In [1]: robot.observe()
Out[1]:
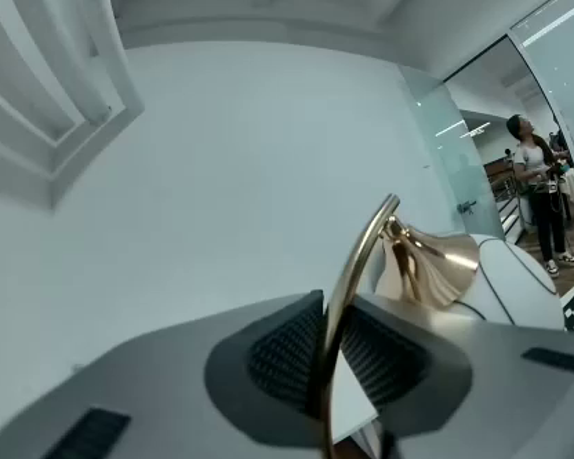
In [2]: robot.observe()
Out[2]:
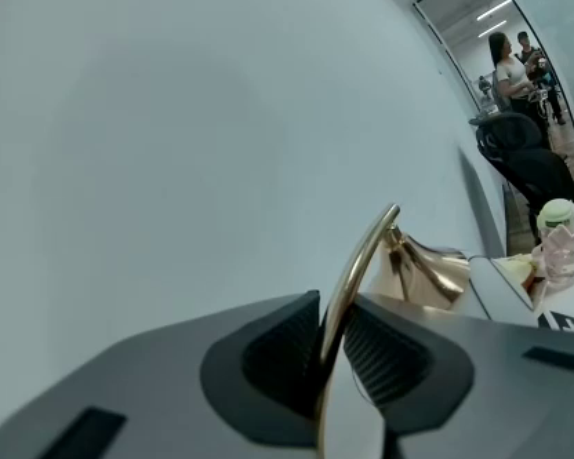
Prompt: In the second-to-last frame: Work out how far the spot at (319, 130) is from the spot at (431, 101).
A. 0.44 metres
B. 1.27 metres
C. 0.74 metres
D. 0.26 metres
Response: B.

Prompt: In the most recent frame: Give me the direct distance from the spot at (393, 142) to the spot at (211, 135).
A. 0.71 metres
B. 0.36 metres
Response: B.

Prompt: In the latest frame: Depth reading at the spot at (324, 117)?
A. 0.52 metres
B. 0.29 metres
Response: B.

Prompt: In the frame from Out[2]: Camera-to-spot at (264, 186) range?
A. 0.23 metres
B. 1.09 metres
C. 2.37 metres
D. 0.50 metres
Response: A.

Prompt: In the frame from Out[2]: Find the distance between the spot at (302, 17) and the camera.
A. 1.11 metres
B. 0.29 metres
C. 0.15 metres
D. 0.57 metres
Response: B.

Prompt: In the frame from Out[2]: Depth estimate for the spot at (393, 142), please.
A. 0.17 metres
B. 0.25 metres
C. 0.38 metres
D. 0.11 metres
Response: C.

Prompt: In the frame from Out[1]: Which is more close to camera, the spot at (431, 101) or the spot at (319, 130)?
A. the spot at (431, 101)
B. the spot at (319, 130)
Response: B.

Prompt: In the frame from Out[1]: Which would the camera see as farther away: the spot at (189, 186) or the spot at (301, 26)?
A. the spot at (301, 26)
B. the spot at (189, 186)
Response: A.

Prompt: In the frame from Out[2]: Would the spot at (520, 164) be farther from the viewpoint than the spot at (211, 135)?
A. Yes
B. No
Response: A.

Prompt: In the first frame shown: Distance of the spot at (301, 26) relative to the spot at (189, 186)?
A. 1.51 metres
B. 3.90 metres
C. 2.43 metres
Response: A.

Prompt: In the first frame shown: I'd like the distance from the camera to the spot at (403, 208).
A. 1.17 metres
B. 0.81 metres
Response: A.

